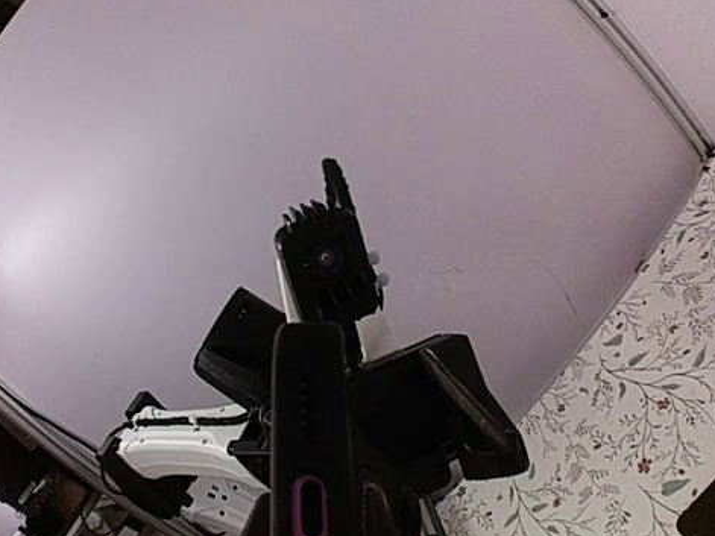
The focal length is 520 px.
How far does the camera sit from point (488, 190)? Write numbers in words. twenty-eight inches
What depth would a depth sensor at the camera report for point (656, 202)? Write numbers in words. twenty-nine inches
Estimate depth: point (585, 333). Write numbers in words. thirty inches
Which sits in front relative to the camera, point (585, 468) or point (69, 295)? point (585, 468)
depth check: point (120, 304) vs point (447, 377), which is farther point (120, 304)
